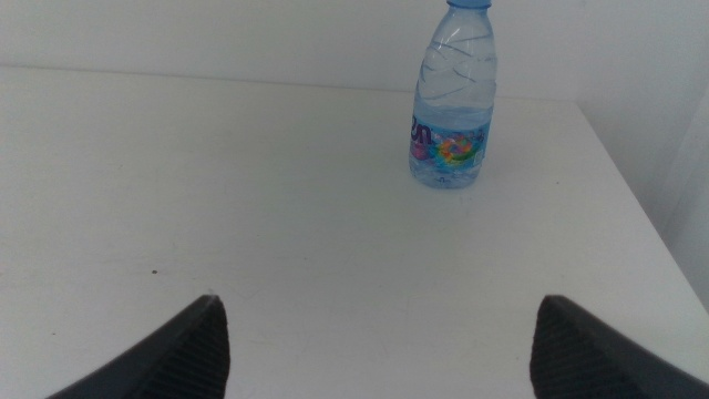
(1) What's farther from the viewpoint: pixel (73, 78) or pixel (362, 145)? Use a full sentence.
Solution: For pixel (73, 78) versus pixel (362, 145), the deeper object is pixel (73, 78).
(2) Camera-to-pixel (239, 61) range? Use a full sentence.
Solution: The distance from the camera to pixel (239, 61) is 617 millimetres.
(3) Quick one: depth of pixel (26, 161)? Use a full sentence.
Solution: Pixel (26, 161) lies at roughly 449 millimetres from the camera.
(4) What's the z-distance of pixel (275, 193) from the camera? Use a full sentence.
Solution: Measured from the camera, pixel (275, 193) is 429 millimetres away.
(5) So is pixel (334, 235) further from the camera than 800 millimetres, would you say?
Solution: No.
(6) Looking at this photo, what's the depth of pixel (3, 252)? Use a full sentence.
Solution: The camera sees pixel (3, 252) at a depth of 356 millimetres.
